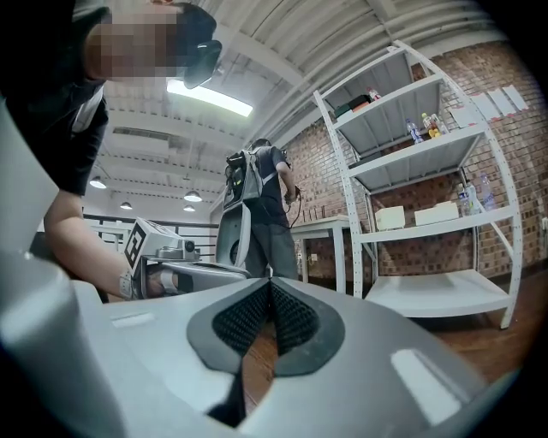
The z-distance from the camera to the spot at pixel column 339, row 210 is 1.4 m.
Measured from the camera, the white counter at column 330, row 227 is 0.9 m away.
The real-world distance between the white counter at column 330, row 227 and the spot at pixel column 179, row 206 is approximately 5.7 m.
Relative to the camera, the spot at pixel column 184, row 145 sits at a depth of 2.5 m.
The distance of the spot at pixel column 184, row 145 from the spot at pixel column 301, row 122 is about 2.6 m.
